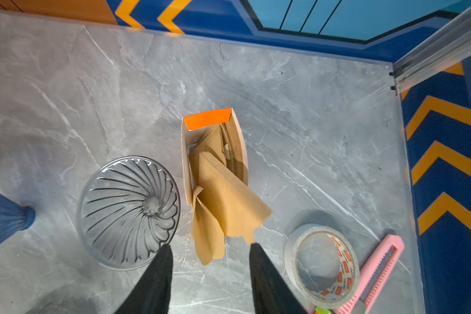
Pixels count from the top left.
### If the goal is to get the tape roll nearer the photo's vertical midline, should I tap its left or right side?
right

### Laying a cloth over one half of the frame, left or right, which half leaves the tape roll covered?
right

